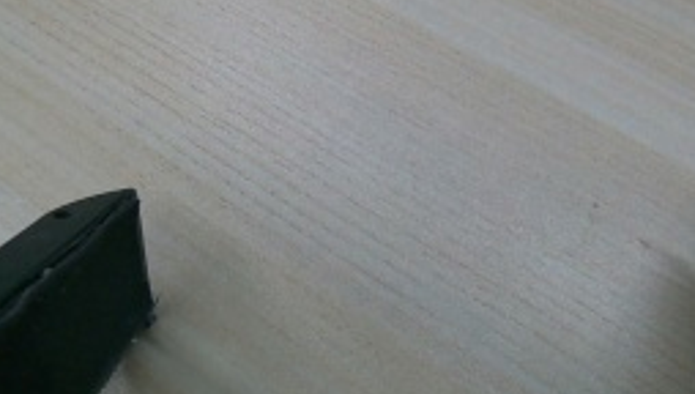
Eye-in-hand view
Along the camera's viewing axis, the spot at pixel (414, 94) is 4.6 in out.
The camera is separated from the spot at pixel (335, 72) by 4.7 in.
Relative to the camera, the spot at pixel (132, 83) sits at a depth of 4.8 in.
Comparing how far the spot at pixel (554, 316) and the spot at pixel (329, 25) are from the camera, the nearer is the spot at pixel (554, 316).
As far as I can tell, the spot at pixel (77, 346) is 2.8 in from the camera.
The spot at pixel (480, 340) lies at roughly 3.8 in from the camera.
The segment joining the spot at pixel (414, 94) and the spot at pixel (554, 316) has a length of 1.9 in.
